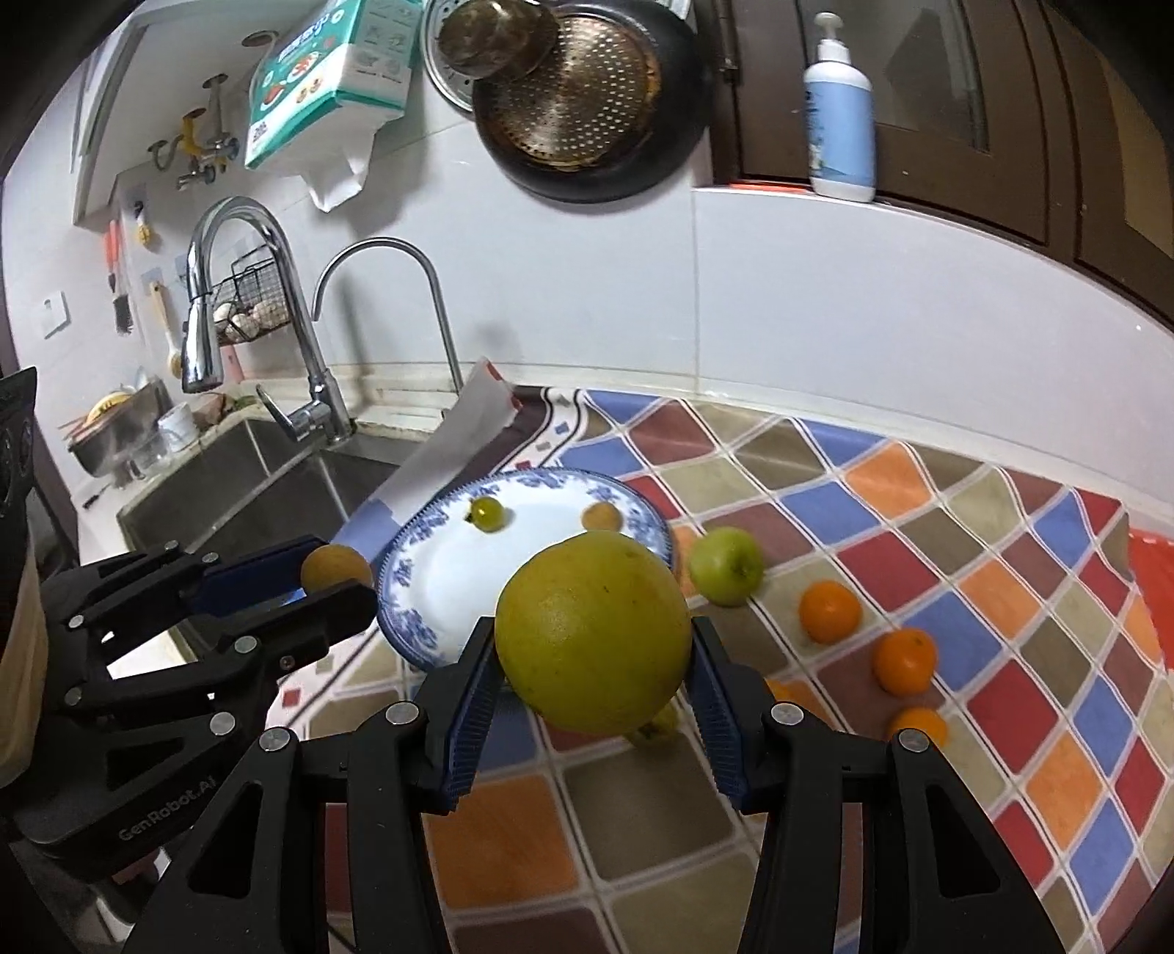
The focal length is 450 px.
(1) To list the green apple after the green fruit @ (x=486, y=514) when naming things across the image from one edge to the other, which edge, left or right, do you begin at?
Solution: left
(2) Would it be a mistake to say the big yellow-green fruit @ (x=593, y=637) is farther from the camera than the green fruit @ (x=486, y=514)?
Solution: yes
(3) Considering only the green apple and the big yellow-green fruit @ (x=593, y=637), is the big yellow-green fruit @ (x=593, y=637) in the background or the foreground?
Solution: the foreground
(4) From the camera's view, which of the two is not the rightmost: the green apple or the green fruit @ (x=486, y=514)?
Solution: the green fruit
